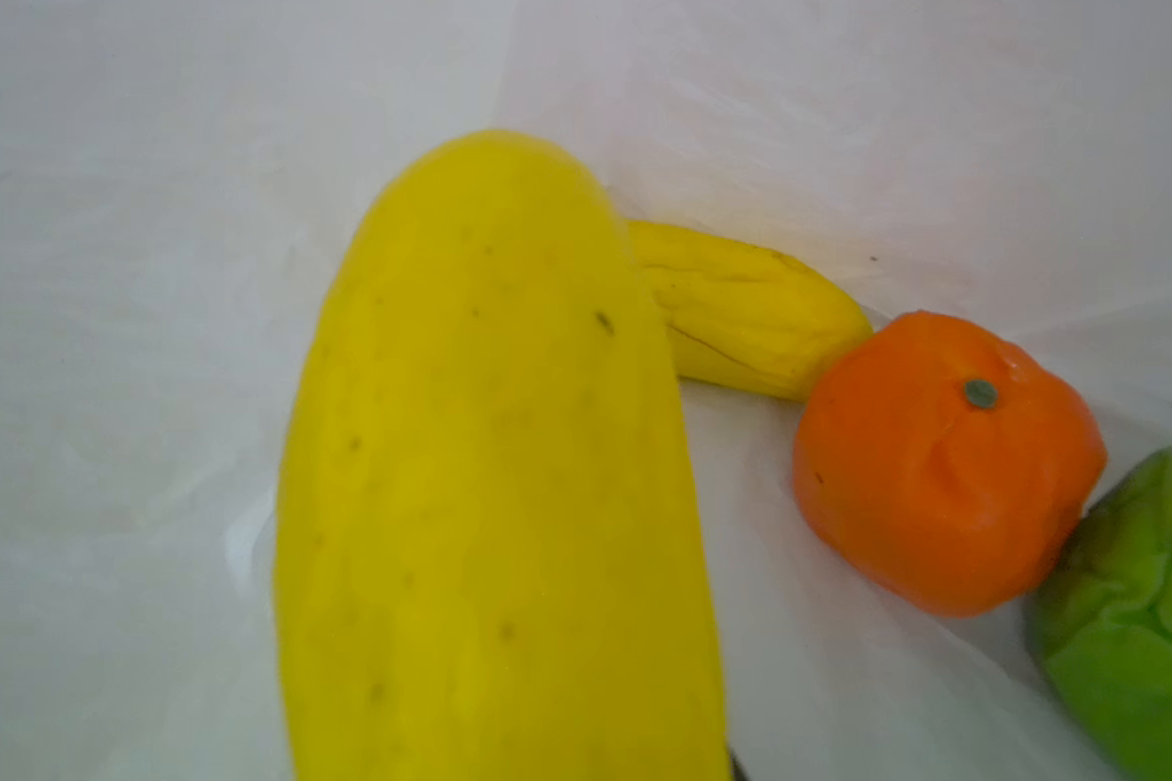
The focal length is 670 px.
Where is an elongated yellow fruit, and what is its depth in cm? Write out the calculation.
Pixel: (763, 323)
Opposite edges: (726, 385), (757, 247)
Apparent size = sqrt((757 - 726)^2 + (385 - 247)^2) = 141 px
Physical size ≈ 4.8 cm
Distance = focal length * physical size / apparent size = 670 * 4.8 / 141 = 22.8 cm
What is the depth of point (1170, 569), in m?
0.149
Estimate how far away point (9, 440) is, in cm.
25.5
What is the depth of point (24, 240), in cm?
34.1
